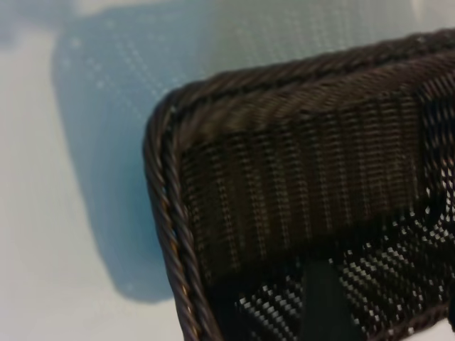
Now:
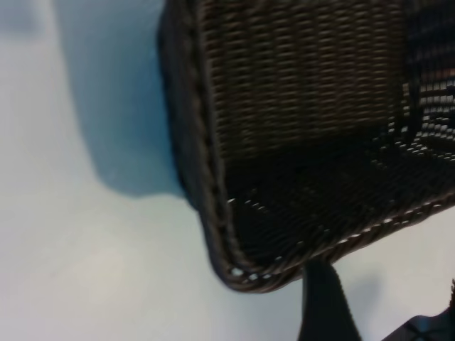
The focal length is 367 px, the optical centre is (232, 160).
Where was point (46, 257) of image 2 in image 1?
out of view
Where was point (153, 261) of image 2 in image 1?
out of view
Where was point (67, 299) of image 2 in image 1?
out of view
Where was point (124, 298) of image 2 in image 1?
out of view
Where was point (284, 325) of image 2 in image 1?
out of view
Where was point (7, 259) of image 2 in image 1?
out of view
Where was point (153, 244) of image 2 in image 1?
out of view
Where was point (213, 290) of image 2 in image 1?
out of view
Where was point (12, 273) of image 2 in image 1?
out of view
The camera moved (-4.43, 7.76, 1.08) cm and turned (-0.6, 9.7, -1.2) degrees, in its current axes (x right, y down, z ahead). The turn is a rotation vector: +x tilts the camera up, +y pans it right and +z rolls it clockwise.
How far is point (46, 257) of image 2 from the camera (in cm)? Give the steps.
Same point in image 1: out of view, so can't triangulate
Depth by eye ≈ 21.3 cm
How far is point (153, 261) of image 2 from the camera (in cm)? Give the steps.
Same point in image 1: out of view, so can't triangulate
Depth by eye ≈ 24.3 cm
